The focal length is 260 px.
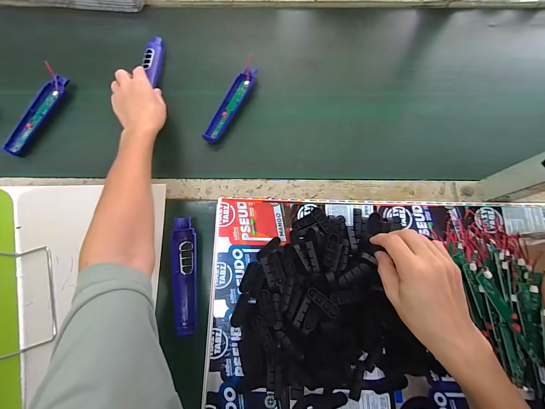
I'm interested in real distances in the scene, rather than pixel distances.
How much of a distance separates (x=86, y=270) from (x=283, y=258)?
0.245m

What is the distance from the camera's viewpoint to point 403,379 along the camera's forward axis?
0.361 m

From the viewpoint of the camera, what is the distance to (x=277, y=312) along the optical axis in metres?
0.374

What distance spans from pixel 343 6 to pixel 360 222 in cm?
48.2

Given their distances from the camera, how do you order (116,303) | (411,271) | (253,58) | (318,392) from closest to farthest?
(116,303) → (411,271) → (318,392) → (253,58)

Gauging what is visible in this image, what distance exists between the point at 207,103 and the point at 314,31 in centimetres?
27.2

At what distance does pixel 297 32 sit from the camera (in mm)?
540

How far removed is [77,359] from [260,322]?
0.217m

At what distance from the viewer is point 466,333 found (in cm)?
26.2

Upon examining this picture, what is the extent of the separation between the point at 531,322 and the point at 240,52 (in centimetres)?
64.8

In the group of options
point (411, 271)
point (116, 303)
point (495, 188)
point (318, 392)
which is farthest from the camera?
point (495, 188)

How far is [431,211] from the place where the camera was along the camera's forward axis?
0.428 meters

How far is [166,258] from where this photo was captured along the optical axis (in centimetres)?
43.1

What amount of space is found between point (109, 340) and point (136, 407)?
6.1cm

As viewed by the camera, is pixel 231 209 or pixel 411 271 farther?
pixel 231 209

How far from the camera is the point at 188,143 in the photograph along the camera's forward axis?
497 millimetres

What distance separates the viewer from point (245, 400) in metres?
0.361

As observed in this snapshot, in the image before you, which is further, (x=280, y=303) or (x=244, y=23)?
(x=244, y=23)

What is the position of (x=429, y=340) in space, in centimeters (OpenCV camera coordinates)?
(16.2, 14.0, 26.8)

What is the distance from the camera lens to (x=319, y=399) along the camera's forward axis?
1.178 feet

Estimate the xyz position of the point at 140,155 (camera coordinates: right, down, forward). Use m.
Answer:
(-0.191, -0.071, 0.376)

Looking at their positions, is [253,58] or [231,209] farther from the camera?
[253,58]

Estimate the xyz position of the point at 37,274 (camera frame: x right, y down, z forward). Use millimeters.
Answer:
(-379, 113, 421)
